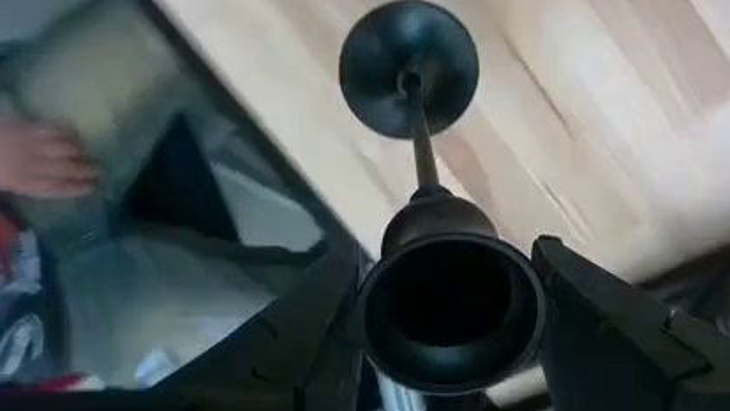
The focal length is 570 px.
I'm checking: the spot at pixel (672, 283) further than 700 millimetres from the camera?
Answer:
No
Hey, which is nearer the camera, the spot at pixel (13, 240) or the spot at pixel (528, 14)? Reply in plain English.
Answer:
Closer: the spot at pixel (528, 14)
Who is nearer to the camera, the spot at pixel (312, 143) or the spot at pixel (692, 263)? Reply in plain English.
Answer:
The spot at pixel (692, 263) is nearer.
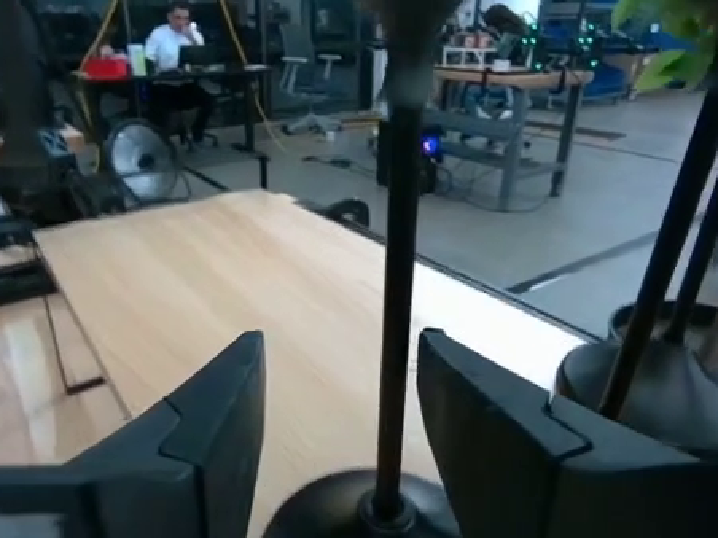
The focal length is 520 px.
I'm checking: the spot at pixel (386, 487) further than 70 millimetres from the camera?
Answer:
Yes
Hey, which is nearer the camera, the spot at pixel (484, 435) or the spot at pixel (483, 105)? Reply in plain English.
Answer:
Closer: the spot at pixel (484, 435)
Who is nearer to the camera, the spot at pixel (218, 460) or the spot at pixel (448, 107)? Reply in plain English.
Answer:
The spot at pixel (218, 460) is nearer.
